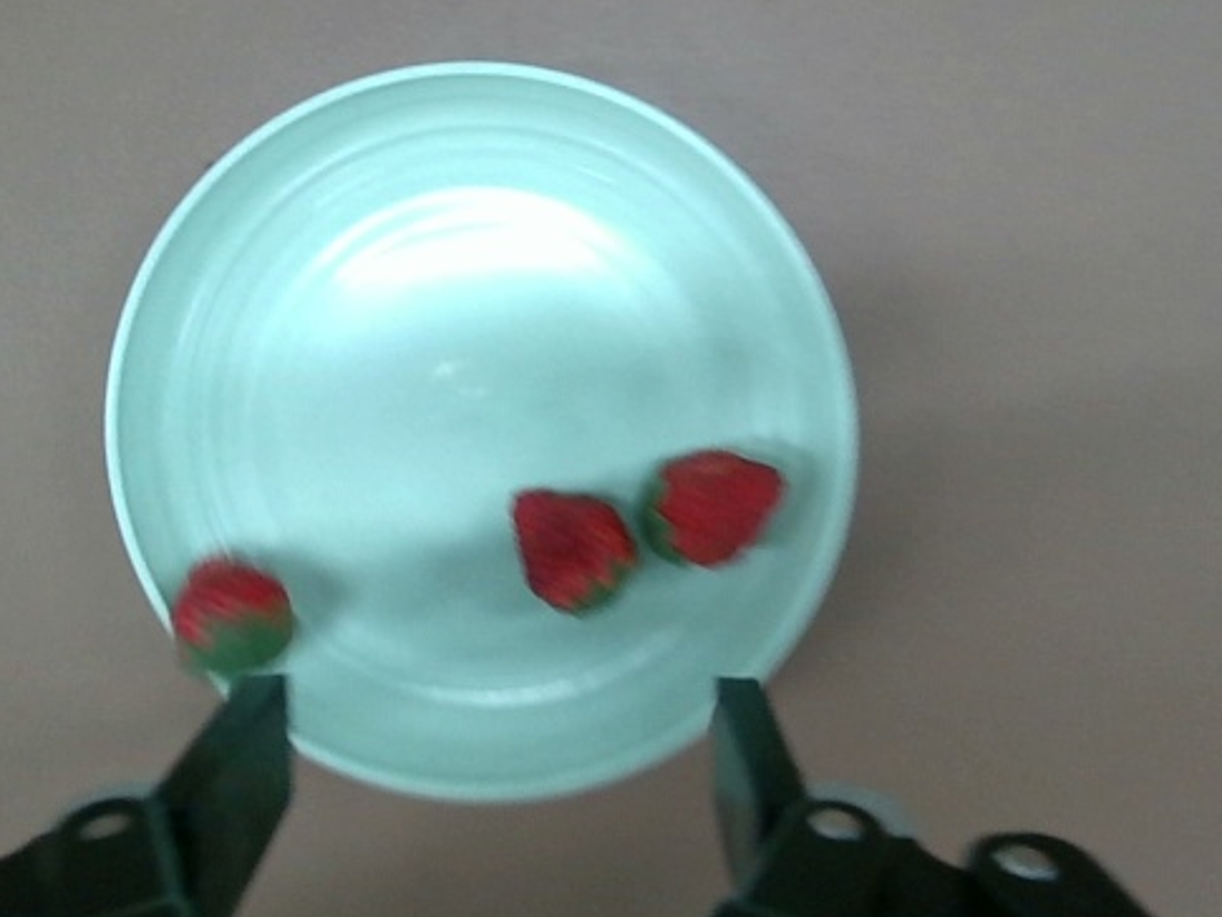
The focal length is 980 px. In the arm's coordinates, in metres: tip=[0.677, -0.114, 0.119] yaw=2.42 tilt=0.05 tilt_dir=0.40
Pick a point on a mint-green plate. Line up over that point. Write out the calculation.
Mint-green plate: at (462, 285)
Going straight down, the gripper lands at: (531, 532)
Gap right in the picture ≈ -0.019 m
Gap up in the picture ≈ 0.066 m
Picture right, in the arm's axes = (cos(yaw), sin(yaw)) = (cos(2.42), sin(2.42)) = (-0.751, 0.661)
Picture up, in the arm's axes = (-sin(yaw), cos(yaw)) = (-0.661, -0.751)
Move = gap right × picture right + gap up × picture up = -0.019 × (-0.751, 0.661) + 0.066 × (-0.661, -0.751) = (-0.029, -0.062) m
Goal = tip + move = (0.677, -0.114) + (-0.029, -0.062) = (0.648, -0.176) m
Distance to move = √((-0.029)² + (-0.062)²) = 0.068 m
Lined up before the move (within 0.02 m)? 0.068 ≥ 0.02, so no
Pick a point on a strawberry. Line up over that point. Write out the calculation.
Strawberry: at (580, 552)
Going straight down, the gripper lands at: (531, 532)
Gap right in the picture ≈ 0.013 m
Gap up in the picture ≈ -0.004 m
Picture right, in the arm's axes = (cos(yaw), sin(yaw)) = (cos(2.42), sin(2.42)) = (-0.751, 0.661)
Picture up, in the arm's axes = (-sin(yaw), cos(yaw)) = (-0.661, -0.751)
Move = gap right × picture right + gap up × picture up = 0.013 × (-0.751, 0.661) + (-0.004) × (-0.661, -0.751) = (-0.007, 0.012) m
Goal = tip + move = (0.677, -0.114) + (-0.007, 0.012) = (0.670, -0.102) m
Distance to move = √((-0.007)² + 0.012²) = 0.014 m
Lined up before the move (within 0.02 m)? 0.014 < 0.02, so yes
